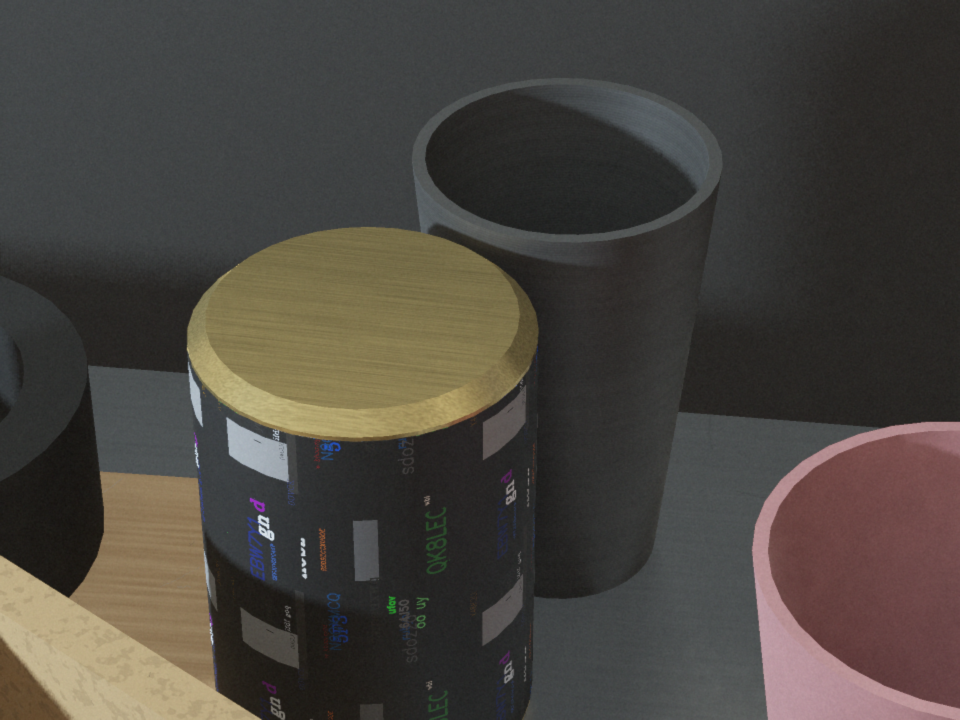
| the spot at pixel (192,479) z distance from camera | 0.658 m. |
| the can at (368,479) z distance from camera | 0.507 m. |
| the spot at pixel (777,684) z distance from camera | 0.486 m. |
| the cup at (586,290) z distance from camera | 0.555 m. |
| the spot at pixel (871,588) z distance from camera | 0.533 m. |
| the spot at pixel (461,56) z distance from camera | 0.912 m. |
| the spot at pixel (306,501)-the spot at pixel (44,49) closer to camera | The spot at pixel (306,501). |
